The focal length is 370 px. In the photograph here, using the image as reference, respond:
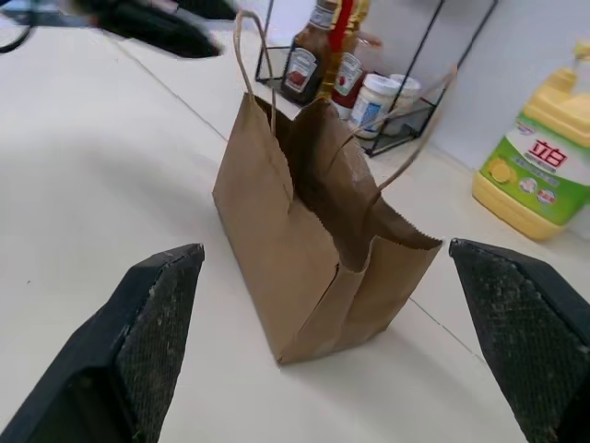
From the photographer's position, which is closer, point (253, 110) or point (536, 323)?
point (536, 323)

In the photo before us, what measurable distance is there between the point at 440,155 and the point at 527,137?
7.38 inches

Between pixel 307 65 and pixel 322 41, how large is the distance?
48 millimetres

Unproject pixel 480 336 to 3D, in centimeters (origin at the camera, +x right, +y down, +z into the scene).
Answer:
(4.5, 2.8, 8.6)

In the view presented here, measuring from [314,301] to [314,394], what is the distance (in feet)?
0.29

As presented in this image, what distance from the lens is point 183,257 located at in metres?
0.09

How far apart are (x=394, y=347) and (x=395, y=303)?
6.3cm

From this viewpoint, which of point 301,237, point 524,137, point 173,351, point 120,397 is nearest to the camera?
point 120,397

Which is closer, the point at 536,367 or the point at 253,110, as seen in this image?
the point at 536,367

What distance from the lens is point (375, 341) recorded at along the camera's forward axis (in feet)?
1.08

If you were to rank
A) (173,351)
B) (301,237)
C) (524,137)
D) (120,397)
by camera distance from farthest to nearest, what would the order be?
(524,137) > (301,237) > (173,351) > (120,397)

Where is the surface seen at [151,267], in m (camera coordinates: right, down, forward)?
(-0.029, 0.010, 0.077)

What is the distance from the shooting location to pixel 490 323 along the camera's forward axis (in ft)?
0.27

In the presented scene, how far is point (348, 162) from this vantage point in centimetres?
31.1

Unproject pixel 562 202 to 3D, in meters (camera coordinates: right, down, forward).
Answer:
(0.390, -0.025, 0.517)

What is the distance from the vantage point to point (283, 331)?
10.94 inches

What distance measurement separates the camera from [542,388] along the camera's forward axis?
65 millimetres

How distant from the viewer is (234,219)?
1.163 feet

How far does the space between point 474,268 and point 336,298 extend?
154mm

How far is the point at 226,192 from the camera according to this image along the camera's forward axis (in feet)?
1.21

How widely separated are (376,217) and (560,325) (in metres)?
0.23

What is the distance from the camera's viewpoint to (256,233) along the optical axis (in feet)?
1.02

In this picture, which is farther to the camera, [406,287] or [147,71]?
[147,71]
